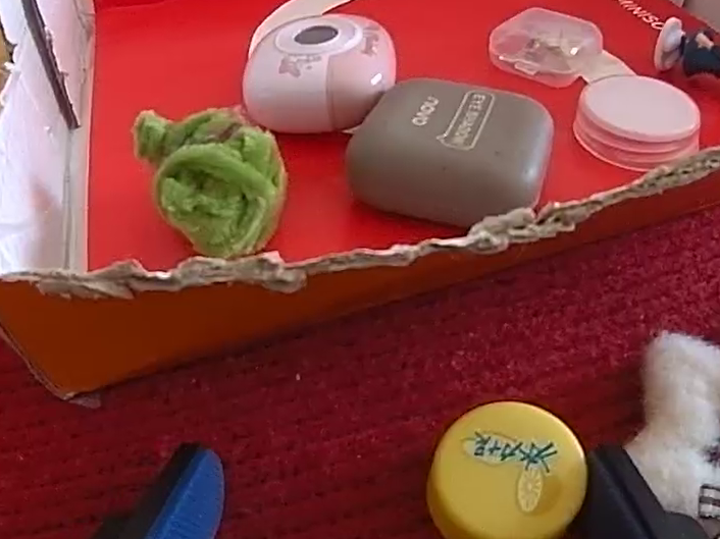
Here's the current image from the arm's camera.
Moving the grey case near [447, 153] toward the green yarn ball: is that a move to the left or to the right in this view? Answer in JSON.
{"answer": "left"}
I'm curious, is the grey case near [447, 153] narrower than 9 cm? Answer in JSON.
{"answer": true}
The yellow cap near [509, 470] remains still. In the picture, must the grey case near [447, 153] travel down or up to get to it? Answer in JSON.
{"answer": "down"}
